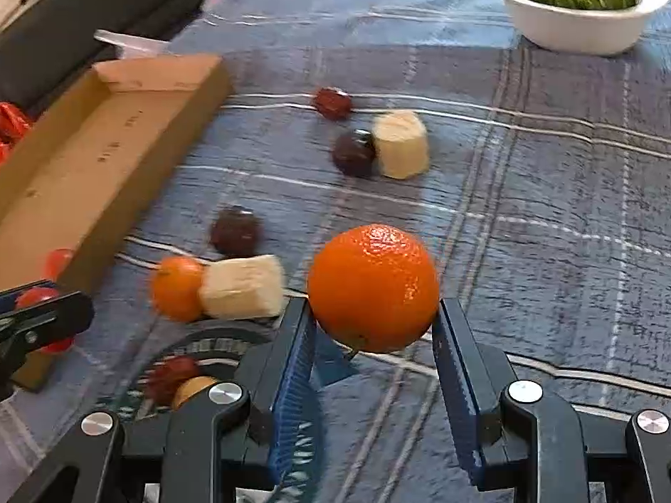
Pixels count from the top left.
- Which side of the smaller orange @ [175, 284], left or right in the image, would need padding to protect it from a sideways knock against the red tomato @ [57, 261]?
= left
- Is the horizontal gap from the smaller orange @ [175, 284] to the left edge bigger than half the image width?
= no
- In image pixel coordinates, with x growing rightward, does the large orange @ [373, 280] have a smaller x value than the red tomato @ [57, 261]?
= no
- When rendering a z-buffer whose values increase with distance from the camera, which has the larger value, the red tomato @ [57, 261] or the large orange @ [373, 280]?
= the red tomato
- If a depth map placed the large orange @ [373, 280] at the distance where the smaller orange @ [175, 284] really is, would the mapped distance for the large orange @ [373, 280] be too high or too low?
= too high
